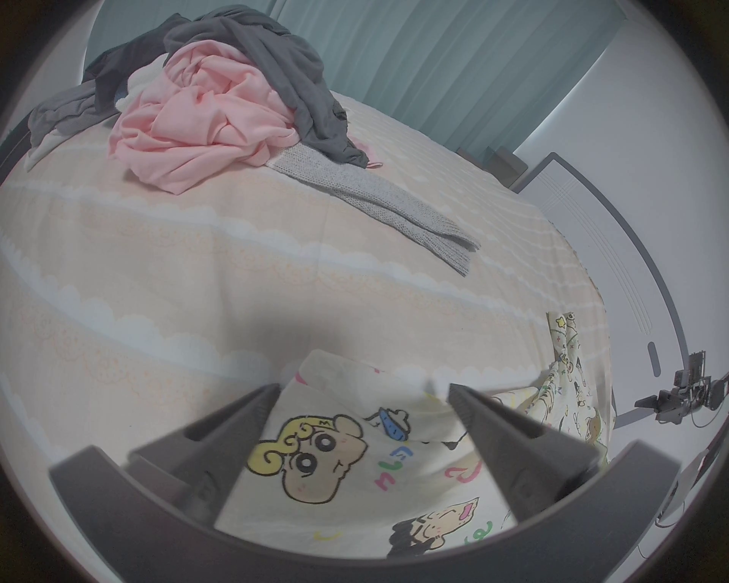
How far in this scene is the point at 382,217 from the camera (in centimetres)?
17.6

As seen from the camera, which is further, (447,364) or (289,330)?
(447,364)

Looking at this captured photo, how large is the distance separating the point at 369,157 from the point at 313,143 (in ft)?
0.34

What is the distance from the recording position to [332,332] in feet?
0.33

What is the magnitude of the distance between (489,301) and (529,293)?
0.555 feet

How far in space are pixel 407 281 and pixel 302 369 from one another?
0.330 feet

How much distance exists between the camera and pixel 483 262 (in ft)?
0.78

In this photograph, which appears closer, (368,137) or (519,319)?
(519,319)

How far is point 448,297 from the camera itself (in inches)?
6.36

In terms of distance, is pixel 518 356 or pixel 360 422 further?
pixel 518 356

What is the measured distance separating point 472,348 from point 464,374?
27 millimetres

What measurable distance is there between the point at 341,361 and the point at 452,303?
116mm

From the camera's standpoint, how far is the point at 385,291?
0.436 ft

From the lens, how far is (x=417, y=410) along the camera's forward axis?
84 millimetres

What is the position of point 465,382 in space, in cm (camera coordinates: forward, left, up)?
(12.3, -7.3, -6.5)

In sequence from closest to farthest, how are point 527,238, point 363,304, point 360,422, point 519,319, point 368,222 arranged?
point 360,422 → point 363,304 → point 368,222 → point 519,319 → point 527,238

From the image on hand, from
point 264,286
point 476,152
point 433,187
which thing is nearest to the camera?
point 264,286

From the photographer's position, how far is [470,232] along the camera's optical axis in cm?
27.1

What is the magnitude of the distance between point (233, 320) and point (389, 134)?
55.5 cm

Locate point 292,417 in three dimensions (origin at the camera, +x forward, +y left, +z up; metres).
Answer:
(0.067, 0.028, -0.050)

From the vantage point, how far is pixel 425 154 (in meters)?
0.47

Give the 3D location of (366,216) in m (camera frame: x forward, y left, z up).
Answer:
(0.170, -0.002, 0.067)

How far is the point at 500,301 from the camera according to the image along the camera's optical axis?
0.666 feet
